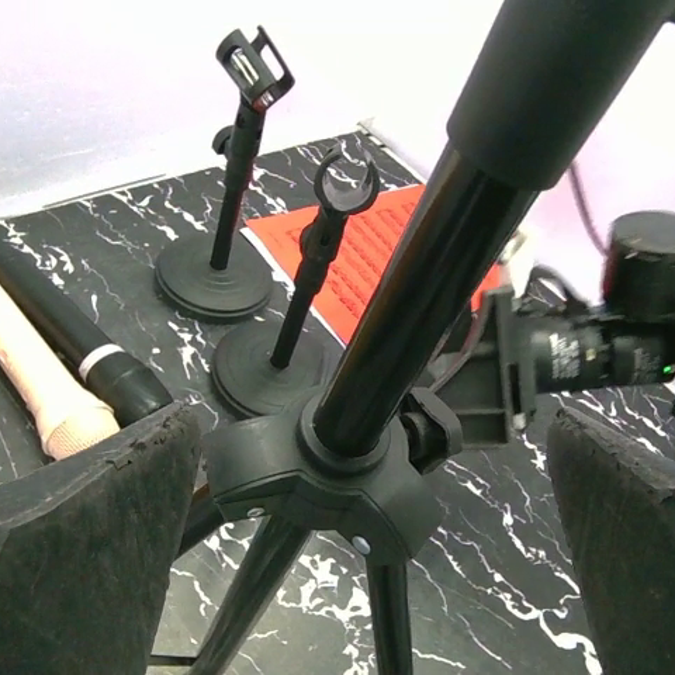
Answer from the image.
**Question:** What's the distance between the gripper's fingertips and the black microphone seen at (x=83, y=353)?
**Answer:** Around 37 cm

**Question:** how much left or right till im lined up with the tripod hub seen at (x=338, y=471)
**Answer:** Left 1 cm

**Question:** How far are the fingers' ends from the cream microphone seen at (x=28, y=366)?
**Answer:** Around 38 cm

